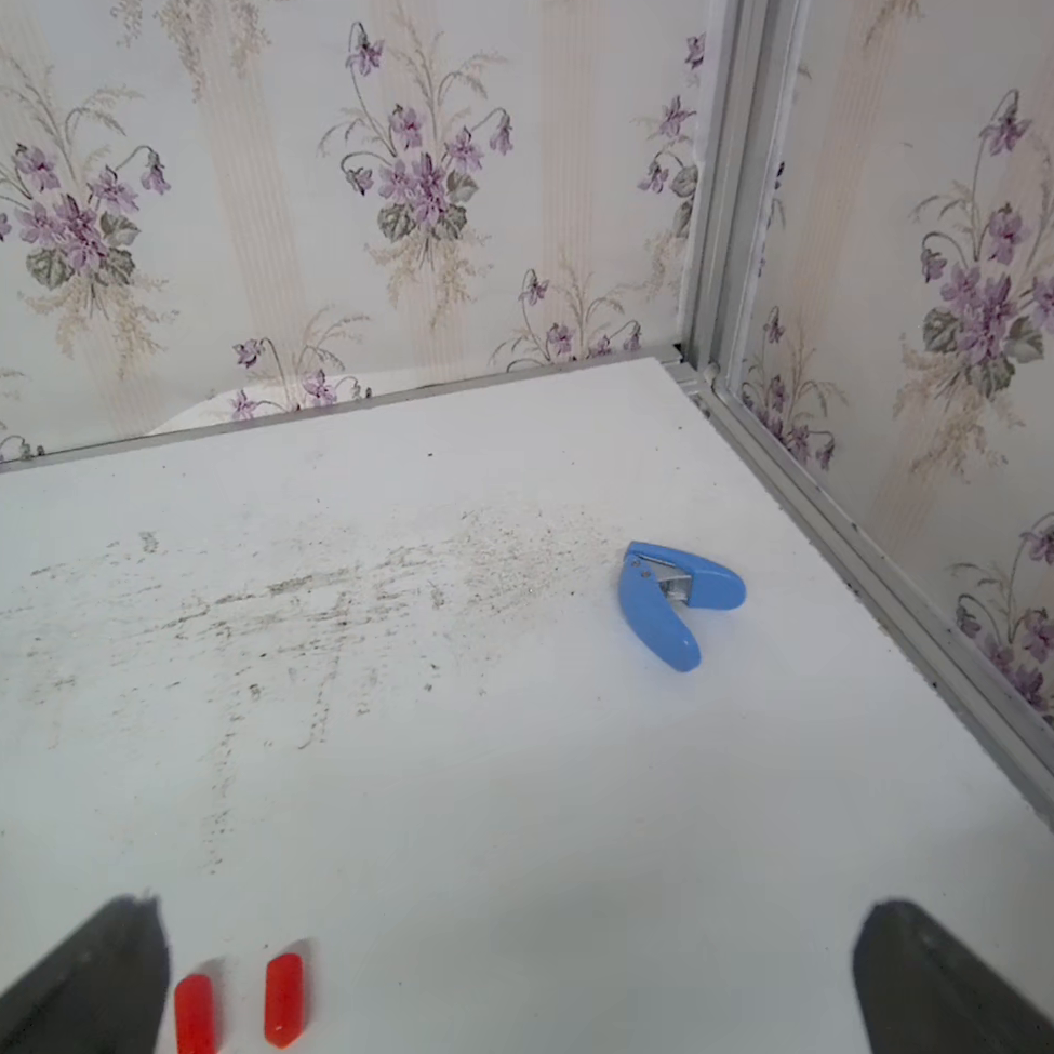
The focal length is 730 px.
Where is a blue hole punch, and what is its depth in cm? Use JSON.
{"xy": [665, 575], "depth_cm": 36.2}
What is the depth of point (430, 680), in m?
0.345
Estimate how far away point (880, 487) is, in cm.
46.3
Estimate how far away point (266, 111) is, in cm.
44.7
